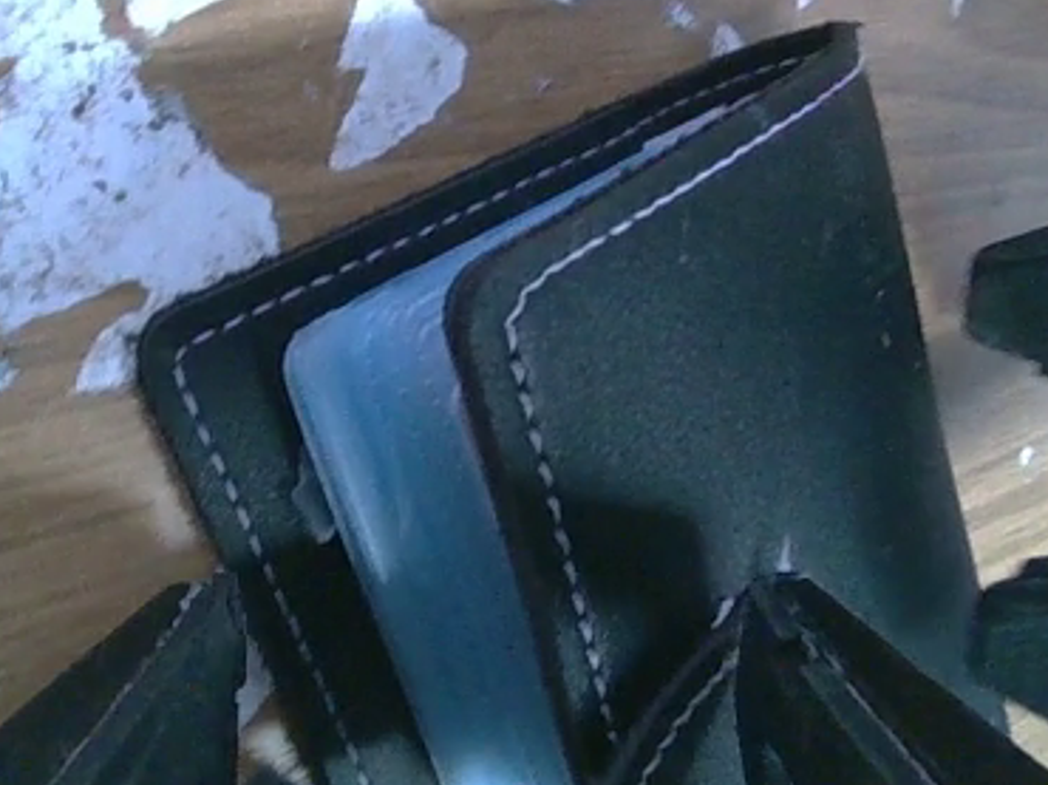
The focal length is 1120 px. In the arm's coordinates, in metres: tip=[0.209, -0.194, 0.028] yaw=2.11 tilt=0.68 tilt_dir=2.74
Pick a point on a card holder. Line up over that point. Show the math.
Card holder: at (695, 386)
Where the gripper would land: (488, 648)
Gap right in the picture: about 0.016 m
Gap up in the picture: about 0.022 m
Picture right, in the arm's axes = (cos(yaw), sin(yaw)) = (cos(2.11), sin(2.11)) = (-0.513, 0.858)
Picture up, in the arm's axes = (-sin(yaw), cos(yaw)) = (-0.858, -0.513)
Move = gap right * picture right + gap up * picture up = 0.016 * (-0.513, 0.858) + 0.022 * (-0.858, -0.513) = (-0.027, 0.002) m
Goal = tip + move = (0.209, -0.194) + (-0.027, 0.002) = (0.182, -0.192) m
Length of the move = sqrt((-0.027)^2 + 0.002^2) = 0.027 m
Lined up already (within 0.02 m)? 0.027 >= 0.02, so no
